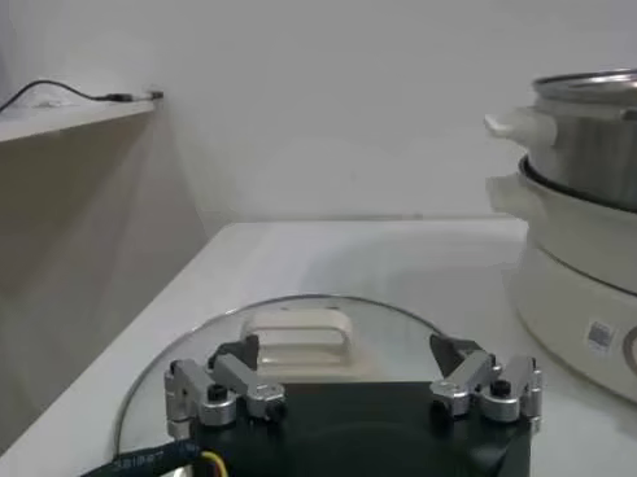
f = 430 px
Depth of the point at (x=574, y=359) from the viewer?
31.4 cm

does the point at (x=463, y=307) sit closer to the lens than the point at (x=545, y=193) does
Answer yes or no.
no

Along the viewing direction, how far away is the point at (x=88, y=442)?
31.5 cm

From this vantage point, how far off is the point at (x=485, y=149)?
63.3 cm

